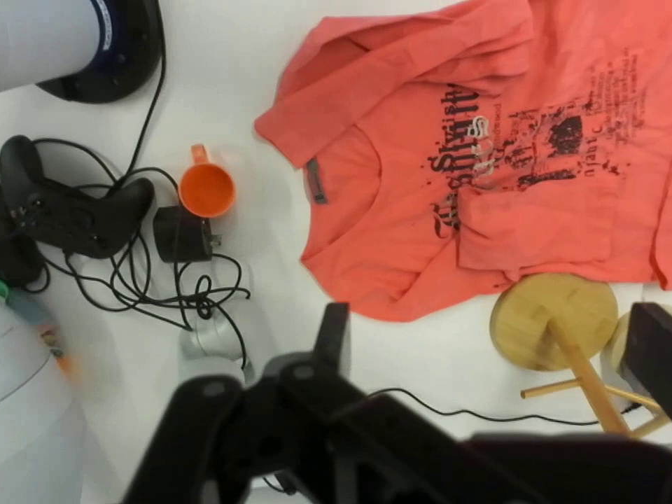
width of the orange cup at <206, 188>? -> Roughly 2.3 in.
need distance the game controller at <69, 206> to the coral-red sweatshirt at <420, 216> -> roughly 14.8 in
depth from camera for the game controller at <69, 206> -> The depth is 21.2 in.
